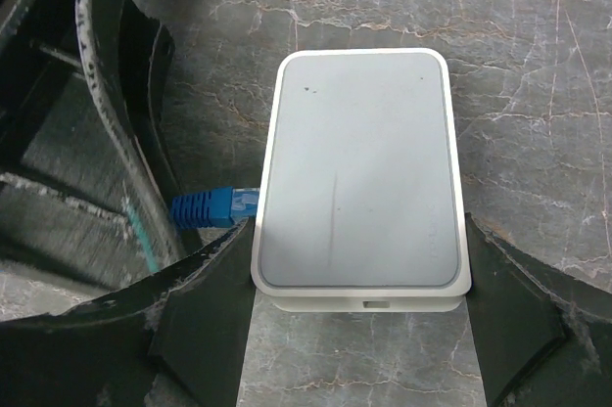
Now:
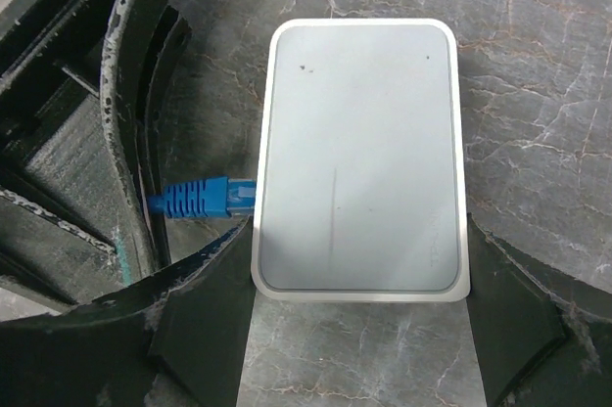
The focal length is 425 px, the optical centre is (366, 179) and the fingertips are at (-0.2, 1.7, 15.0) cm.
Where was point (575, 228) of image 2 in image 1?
[555, 187]
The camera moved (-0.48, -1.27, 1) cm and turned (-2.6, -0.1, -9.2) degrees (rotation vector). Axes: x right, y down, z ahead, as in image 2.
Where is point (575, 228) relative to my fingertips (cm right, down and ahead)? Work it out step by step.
Same point in image 1: (555, 187)
Lens distortion: small
Without the rotation = (555, 187) rotated by (2.6, 0.1, 9.2) degrees = (553, 198)
Parallax in y = 198 - 228 = -30 px
Pixels from centre = 198 - 179 = 19 px
Depth = (focal length * move down - pixels from centre * move ahead) / parallax = (425 * (-1.27) - 19 * 1) / (-30) = (-539.75 - 19) / (-30) = -558.75 / (-30) = 18.6 cm
Right of the camera = (x - centre x) * depth / focal length = (575 - 366) * 18.6 / 425 = 9.1 cm
Down from the camera = (y - centre y) * depth / focal length = (228 - 179) * 18.6 / 425 = 2.1 cm
From the fingertips = (right, down, depth) - fingertips = (9.1, 2.1, 18.6) - (-0.2, 1.7, 15.0) = (9.3, 0.4, 3.6) cm
Is that point where the fingertips would close? no
